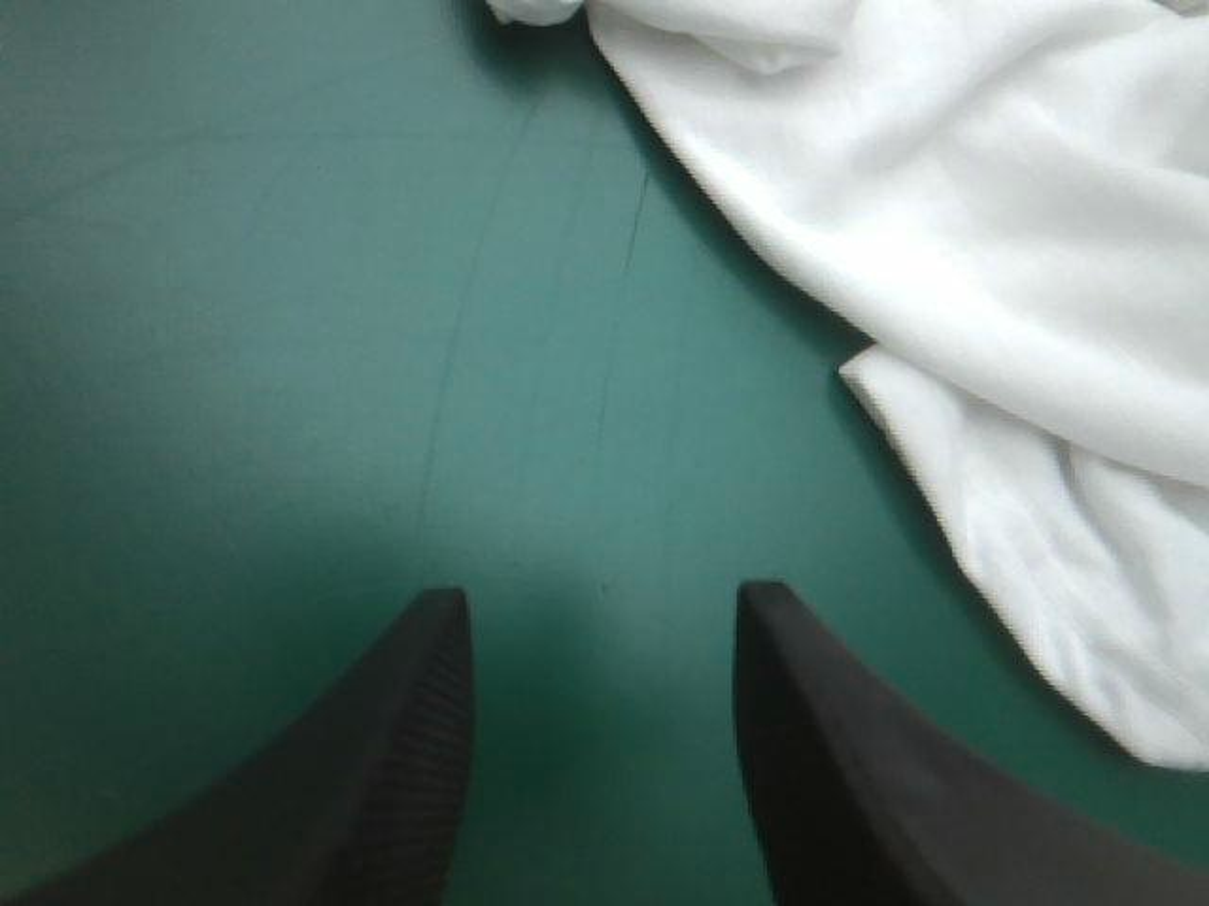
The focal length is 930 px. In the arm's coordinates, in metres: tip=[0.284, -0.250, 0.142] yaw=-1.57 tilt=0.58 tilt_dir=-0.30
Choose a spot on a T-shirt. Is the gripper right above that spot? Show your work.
T-shirt: at (983, 244)
Where the gripper would land: (544, 631)
Offset right in the image ≈ 0.100 m
Offset up in the image ≈ 0.082 m
Image right, in the arm's axes = (cos(yaw), sin(yaw)) = (cos(-1.57), sin(-1.57)) = (0.001, -1.000)
Image up, in the arm's axes = (-sin(yaw), cos(yaw)) = (1.000, 0.001)
Move = offset right * image right + offset up * image up = 0.100 * (0.001, -1.000) + 0.082 * (1.000, 0.001) = (0.082, -0.100) m
Goal = tip + move = (0.284, -0.250) + (0.082, -0.100) = (0.366, -0.350) m
Distance to move = sqrt(0.082^2 + (-0.100)^2) = 0.129 m
Lined up (within 0.02 m)? 0.129 >= 0.02, so no
